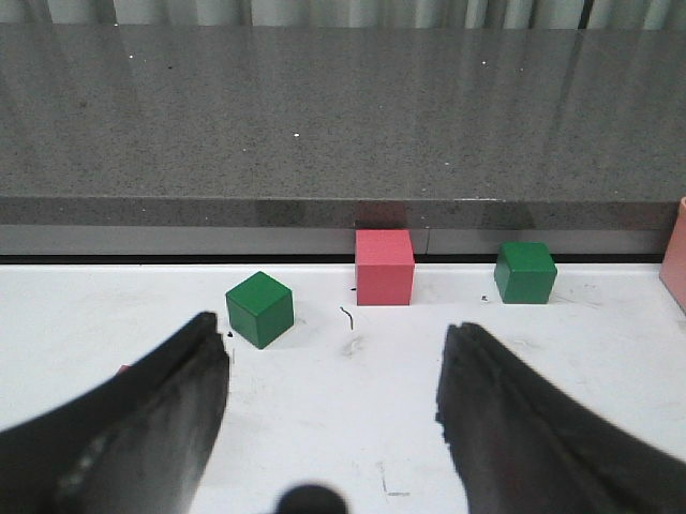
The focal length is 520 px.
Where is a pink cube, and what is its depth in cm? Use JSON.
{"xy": [384, 257], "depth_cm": 54.6}
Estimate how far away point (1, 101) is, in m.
0.768
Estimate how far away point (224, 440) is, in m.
0.448
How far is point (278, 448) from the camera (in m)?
0.443
